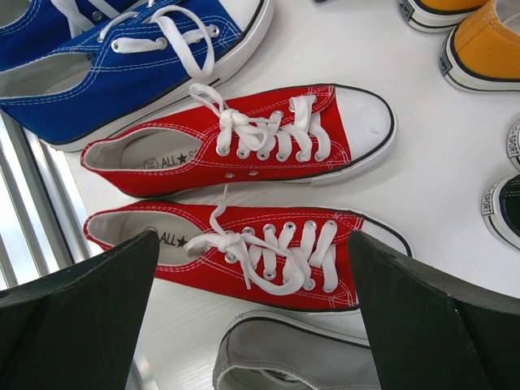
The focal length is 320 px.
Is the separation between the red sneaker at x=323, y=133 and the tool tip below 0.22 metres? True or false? True
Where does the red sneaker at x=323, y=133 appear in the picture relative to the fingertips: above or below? Above
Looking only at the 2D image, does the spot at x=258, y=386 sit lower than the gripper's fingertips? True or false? True
